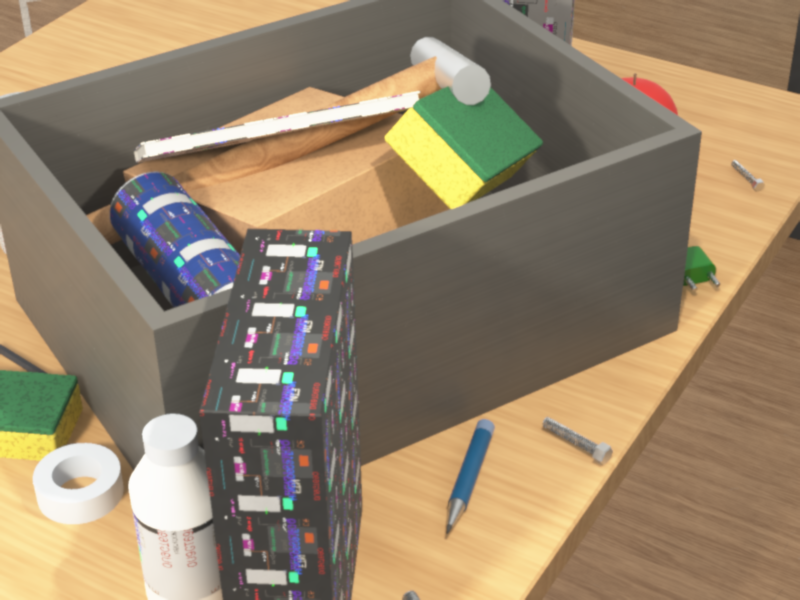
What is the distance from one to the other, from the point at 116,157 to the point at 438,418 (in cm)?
31.7

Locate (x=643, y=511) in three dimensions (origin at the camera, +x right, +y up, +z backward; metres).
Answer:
(0.336, -0.292, -2.086)

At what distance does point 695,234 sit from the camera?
1214 millimetres

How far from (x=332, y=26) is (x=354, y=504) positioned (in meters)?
0.421

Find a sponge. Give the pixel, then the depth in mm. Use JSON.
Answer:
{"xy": [462, 144], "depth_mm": 974}

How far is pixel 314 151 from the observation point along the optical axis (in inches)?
41.85

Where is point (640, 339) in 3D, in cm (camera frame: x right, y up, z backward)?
(17.4, -2.9, -109.6)

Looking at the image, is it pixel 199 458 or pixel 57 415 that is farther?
pixel 57 415

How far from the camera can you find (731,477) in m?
2.137

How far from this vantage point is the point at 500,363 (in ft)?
3.365

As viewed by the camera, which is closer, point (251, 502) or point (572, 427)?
point (251, 502)

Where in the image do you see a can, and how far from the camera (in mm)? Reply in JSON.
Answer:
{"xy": [173, 238], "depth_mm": 954}

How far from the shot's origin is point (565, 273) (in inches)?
39.89

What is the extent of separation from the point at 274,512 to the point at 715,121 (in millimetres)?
739

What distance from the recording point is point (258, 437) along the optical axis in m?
0.729

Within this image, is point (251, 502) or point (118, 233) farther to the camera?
point (118, 233)

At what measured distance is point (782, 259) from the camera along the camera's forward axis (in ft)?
8.386

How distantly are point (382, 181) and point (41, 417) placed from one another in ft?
0.912

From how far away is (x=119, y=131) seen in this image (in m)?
1.112
